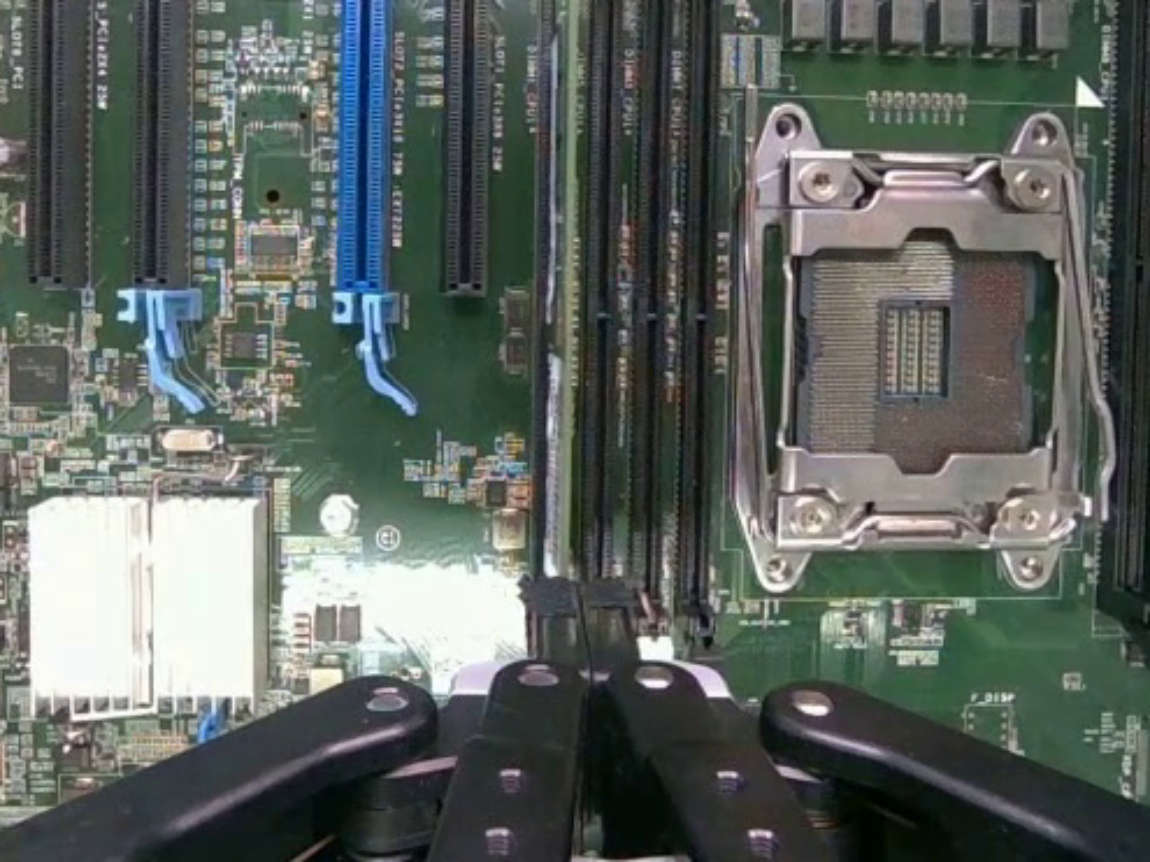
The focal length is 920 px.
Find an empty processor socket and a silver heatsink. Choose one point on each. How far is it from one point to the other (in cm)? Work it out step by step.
Empty processor socket: at (925, 349), depth: about 19.4 cm
Silver heatsink: at (147, 605), depth: about 18.1 cm
Difference across the image: about 16.8 cm
Depth difference = 19.4 - 18.1 = 1.3 cm
Distance = sqrt(difference across the image^2 + depth difference^2) = sqrt(16.8^2 + 1.3^2) = 16.9 cm
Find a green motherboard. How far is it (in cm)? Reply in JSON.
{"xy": [284, 451], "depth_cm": 19.0}
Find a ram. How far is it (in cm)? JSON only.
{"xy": [568, 252], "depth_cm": 18.9}
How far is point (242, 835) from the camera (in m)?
0.082
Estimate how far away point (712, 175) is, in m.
0.191
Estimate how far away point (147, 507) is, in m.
0.183
